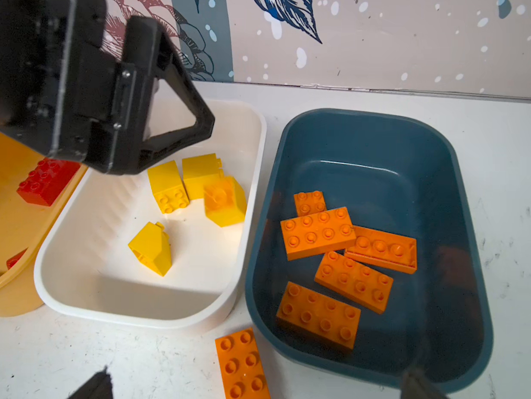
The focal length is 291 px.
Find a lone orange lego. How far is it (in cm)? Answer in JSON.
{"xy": [245, 381], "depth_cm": 21.6}
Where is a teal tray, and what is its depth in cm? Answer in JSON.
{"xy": [440, 223], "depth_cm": 26.5}
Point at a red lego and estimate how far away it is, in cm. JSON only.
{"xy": [48, 181], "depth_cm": 33.0}
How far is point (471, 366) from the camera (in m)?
0.176
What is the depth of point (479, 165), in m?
0.349
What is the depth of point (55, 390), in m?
0.234
